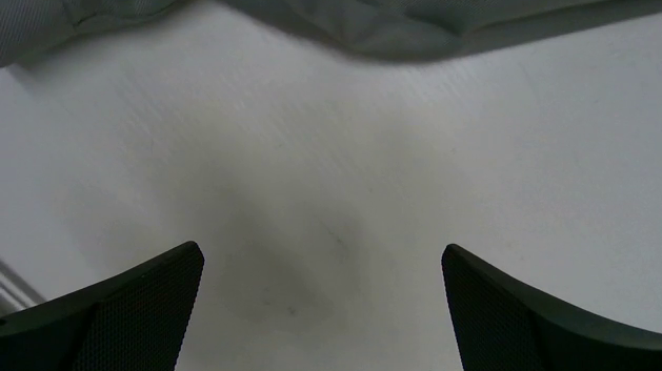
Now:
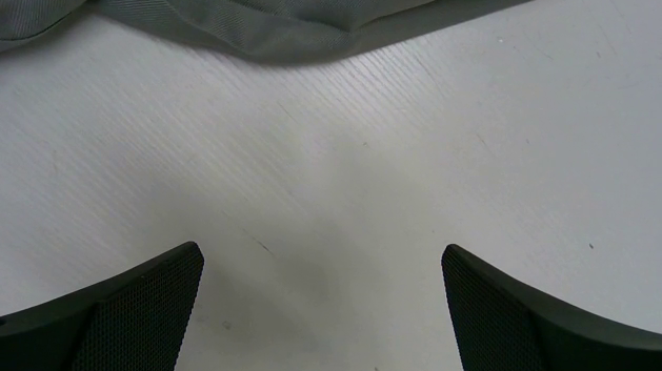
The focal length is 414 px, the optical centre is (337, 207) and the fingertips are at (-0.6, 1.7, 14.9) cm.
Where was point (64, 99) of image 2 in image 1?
[167, 77]
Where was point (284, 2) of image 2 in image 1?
out of view
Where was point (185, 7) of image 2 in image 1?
out of view
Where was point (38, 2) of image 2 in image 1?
out of view
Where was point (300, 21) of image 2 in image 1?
[409, 20]
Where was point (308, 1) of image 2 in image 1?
[422, 0]
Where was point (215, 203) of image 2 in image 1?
[291, 189]
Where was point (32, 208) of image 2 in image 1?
[127, 178]
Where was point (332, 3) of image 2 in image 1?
[446, 4]
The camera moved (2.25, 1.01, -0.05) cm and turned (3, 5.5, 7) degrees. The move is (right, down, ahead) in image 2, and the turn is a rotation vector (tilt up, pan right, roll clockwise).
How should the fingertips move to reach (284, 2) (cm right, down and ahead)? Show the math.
Match in image 1: out of view, so can't triangulate
Depth by eye ≈ 19.7 cm
Right of the camera = (x - centre x) · depth / focal length = (284 - 337) · 19.7 / 414 = -2.5 cm
Down from the camera = (y - centre y) · depth / focal length = (2 - 207) · 19.7 / 414 = -9.8 cm
From the fingertips = (right, down, depth) - fingertips = (-2.5, -9.8, 19.7) - (-0.6, 1.7, 14.9) = (-1.9, -11.5, 4.8) cm
Is that point where the fingertips would close? no
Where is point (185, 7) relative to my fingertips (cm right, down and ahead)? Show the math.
Match in image 1: out of view, so can't triangulate
Depth by eye ≈ 19.1 cm
Right of the camera = (x - centre x) · depth / focal length = (185 - 337) · 19.1 / 414 = -7.0 cm
Down from the camera = (y - centre y) · depth / focal length = (7 - 207) · 19.1 / 414 = -9.2 cm
From the fingertips = (right, down, depth) - fingertips = (-7.0, -9.2, 19.1) - (-0.6, 1.7, 14.9) = (-6.4, -10.9, 4.2) cm
Is that point where the fingertips would close? no
